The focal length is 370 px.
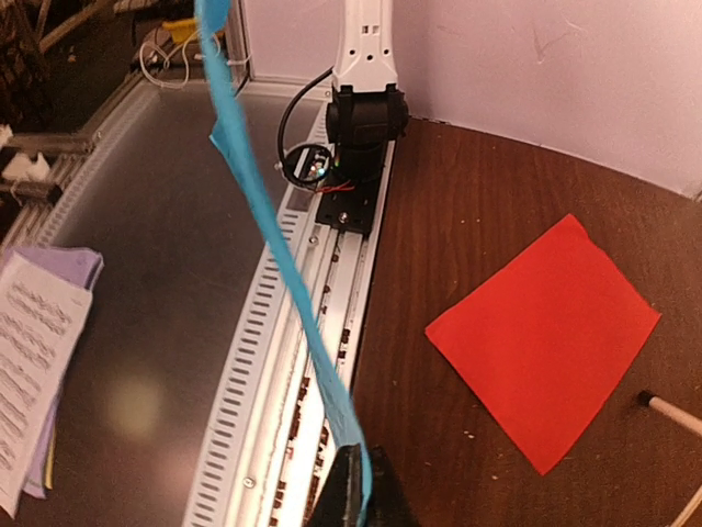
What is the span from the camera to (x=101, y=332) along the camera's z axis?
0.357 m

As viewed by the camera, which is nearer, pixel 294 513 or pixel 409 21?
pixel 294 513

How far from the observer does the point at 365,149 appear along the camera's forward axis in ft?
1.431

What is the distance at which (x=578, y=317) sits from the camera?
40.3cm

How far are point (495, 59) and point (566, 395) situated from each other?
1.648 feet

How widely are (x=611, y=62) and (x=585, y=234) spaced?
0.298 metres

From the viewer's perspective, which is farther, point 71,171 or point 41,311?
point 71,171

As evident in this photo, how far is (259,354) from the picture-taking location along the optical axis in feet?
1.193

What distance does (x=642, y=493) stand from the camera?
0.936 feet

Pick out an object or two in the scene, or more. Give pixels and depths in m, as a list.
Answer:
- red sheet (546, 340): 0.387 m

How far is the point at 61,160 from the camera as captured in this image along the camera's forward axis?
50.2 centimetres

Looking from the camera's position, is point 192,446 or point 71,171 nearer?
point 192,446

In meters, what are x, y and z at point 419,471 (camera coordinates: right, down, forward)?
(0.060, 0.201, 0.313)

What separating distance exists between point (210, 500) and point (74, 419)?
18.0 cm

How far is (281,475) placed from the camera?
30.4 cm

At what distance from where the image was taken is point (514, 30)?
0.464m

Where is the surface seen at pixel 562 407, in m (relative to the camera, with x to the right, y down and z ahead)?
(0.226, 0.162, 0.345)

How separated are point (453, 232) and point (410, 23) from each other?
1.114 feet
